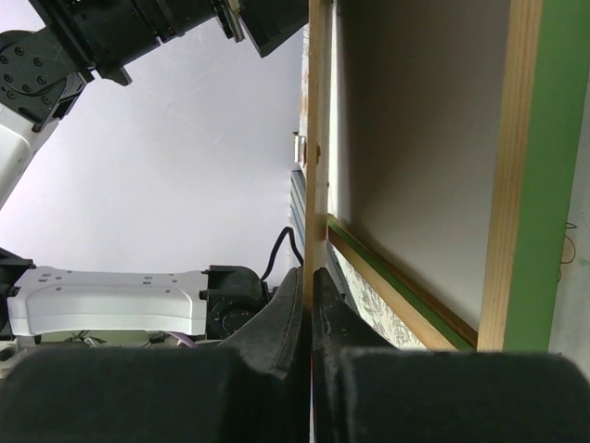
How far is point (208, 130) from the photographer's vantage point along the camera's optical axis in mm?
681

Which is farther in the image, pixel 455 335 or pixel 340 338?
pixel 455 335

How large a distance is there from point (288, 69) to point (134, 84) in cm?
24.0

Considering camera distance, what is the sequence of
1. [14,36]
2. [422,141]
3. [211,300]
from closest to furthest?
[422,141] < [14,36] < [211,300]

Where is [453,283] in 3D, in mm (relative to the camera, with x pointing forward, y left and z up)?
(211, -85, -33)

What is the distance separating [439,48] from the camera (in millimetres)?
214

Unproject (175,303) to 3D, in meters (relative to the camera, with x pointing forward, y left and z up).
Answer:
(0.453, 0.133, -0.091)

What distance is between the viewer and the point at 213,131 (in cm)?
68.4

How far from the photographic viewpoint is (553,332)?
5.66 inches

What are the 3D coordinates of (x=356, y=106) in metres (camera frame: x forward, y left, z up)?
(0.359, -0.056, 0.103)

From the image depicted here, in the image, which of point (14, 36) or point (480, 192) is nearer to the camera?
point (480, 192)

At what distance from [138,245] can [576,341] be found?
746mm

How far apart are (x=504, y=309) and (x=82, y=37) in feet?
1.185

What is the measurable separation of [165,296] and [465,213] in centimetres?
35.2

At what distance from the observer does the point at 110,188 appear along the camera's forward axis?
70.3 centimetres

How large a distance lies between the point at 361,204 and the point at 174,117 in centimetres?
42.2

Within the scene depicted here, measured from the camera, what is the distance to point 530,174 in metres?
0.132

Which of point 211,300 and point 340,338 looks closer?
point 340,338

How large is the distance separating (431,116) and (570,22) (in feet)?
0.340

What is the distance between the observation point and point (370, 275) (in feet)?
0.991

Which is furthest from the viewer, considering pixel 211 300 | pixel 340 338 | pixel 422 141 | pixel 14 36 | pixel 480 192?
pixel 211 300

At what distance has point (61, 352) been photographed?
0.114 ft

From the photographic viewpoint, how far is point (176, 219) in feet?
2.481
